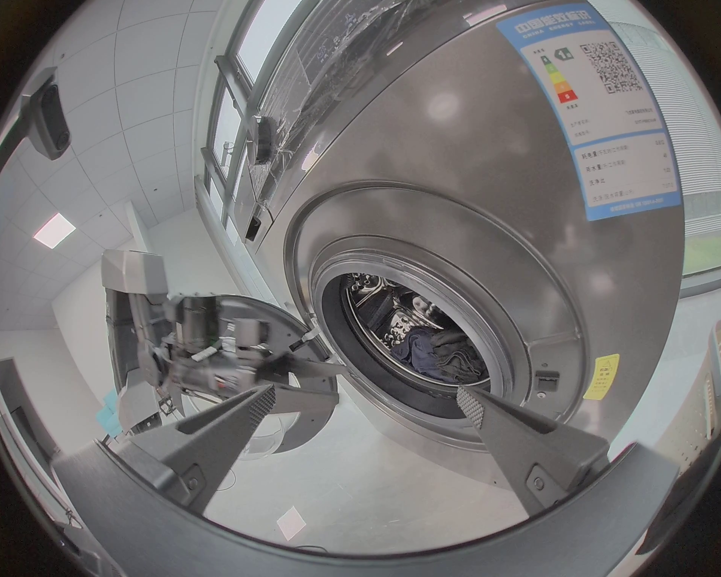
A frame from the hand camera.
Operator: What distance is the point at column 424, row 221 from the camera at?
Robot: Around 13.3 cm
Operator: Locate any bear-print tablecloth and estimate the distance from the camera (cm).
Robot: Not in this picture
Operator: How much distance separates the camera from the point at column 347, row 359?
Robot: Around 38.7 cm
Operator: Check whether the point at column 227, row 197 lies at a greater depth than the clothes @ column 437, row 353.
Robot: Yep
